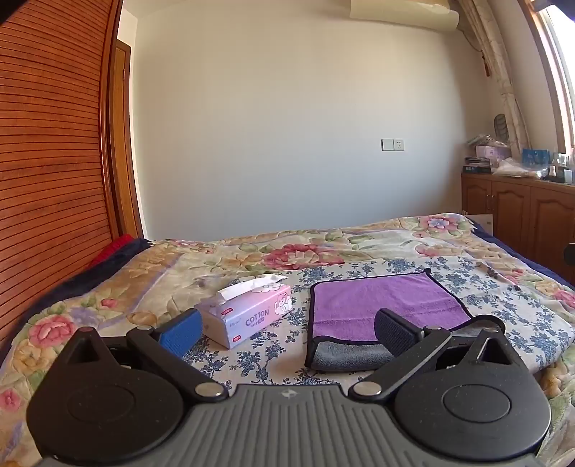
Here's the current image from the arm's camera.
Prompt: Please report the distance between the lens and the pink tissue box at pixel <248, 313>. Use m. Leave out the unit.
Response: 0.415

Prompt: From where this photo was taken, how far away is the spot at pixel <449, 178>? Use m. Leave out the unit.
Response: 1.755

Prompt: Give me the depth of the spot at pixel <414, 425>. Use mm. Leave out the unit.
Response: 45

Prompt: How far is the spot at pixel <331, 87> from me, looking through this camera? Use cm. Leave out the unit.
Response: 161.9

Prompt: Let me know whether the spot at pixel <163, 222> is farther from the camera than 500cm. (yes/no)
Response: No.

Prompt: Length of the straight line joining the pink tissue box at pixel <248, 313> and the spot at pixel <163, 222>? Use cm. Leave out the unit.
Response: 179.6

